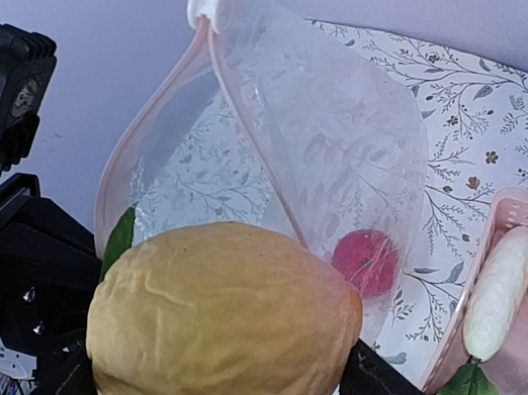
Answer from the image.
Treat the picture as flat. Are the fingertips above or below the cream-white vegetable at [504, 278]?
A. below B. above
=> A
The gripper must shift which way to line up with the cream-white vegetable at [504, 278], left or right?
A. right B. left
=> A
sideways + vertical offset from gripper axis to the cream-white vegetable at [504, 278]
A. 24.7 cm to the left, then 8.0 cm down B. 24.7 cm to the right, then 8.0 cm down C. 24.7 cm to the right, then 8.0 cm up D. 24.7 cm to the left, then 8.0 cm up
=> B
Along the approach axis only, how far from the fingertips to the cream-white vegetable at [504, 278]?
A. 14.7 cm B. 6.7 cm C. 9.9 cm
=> C
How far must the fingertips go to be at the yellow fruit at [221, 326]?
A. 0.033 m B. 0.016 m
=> A
